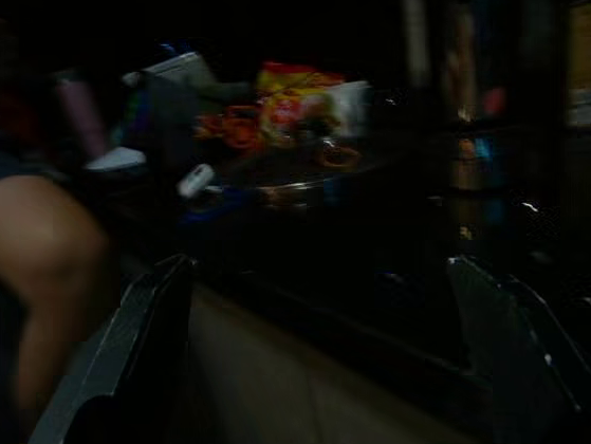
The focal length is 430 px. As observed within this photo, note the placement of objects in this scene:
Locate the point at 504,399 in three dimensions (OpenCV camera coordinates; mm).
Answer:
(39, 33, 79)

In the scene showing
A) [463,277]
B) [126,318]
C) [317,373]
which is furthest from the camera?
[317,373]

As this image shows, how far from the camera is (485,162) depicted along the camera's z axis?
0.398m

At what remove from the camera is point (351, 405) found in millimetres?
345

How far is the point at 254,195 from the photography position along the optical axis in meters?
0.522

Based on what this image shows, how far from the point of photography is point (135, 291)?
0.273 ft

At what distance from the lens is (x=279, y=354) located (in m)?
0.410

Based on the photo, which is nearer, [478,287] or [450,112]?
[478,287]

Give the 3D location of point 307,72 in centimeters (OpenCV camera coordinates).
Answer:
(2.0, -26.6, 75.8)

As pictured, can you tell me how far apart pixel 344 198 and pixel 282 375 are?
193 mm

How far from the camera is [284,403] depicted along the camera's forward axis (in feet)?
1.459

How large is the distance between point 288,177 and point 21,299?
0.331m

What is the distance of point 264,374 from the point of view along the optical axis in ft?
1.492

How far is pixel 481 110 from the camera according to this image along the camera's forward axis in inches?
18.53

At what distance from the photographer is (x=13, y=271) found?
46.4cm

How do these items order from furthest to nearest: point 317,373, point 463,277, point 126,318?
point 317,373
point 463,277
point 126,318

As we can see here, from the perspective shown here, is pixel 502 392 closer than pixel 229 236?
Yes

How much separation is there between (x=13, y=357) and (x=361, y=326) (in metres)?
0.461

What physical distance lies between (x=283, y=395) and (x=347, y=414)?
0.328 ft

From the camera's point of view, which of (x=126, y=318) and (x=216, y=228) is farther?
(x=216, y=228)

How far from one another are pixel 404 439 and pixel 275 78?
62.8 cm

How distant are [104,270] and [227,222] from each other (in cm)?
16.1

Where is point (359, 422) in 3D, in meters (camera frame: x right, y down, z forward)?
(0.052, 0.162, 0.346)
